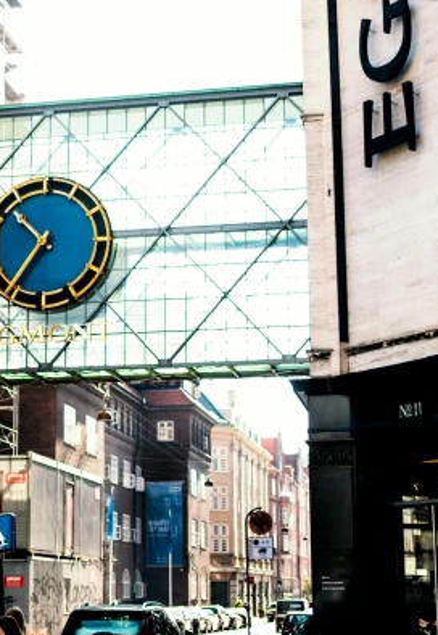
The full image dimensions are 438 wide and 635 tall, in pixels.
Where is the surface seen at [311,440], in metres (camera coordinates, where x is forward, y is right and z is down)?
(18.08, 1.27, 1.69)

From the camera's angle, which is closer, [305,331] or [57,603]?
[305,331]

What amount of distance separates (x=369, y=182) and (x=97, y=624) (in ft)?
27.1

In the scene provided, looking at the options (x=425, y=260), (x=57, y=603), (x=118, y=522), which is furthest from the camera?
(x=118, y=522)

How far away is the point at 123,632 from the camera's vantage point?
2067 cm

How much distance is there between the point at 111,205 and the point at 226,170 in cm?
298

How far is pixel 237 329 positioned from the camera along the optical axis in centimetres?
3096

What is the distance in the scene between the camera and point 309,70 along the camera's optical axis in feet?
65.4

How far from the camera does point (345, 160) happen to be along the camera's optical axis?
19.2 m

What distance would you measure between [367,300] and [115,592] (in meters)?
57.5

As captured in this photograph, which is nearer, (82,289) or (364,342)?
(364,342)

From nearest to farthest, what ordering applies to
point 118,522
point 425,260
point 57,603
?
point 425,260 < point 57,603 < point 118,522

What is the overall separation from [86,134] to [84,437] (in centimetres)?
3043

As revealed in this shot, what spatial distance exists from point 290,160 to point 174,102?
3428mm

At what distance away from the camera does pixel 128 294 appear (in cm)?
3156

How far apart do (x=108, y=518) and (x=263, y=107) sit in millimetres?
32289

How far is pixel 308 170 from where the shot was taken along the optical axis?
19.8 m

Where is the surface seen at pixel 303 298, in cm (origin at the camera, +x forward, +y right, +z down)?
(3071, 198, -44)

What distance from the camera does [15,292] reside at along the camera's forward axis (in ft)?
104

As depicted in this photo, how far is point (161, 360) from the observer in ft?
102

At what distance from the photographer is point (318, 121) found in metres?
19.7

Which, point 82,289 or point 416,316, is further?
point 82,289

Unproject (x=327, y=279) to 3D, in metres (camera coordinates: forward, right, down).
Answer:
(19.07, 1.58, -0.55)
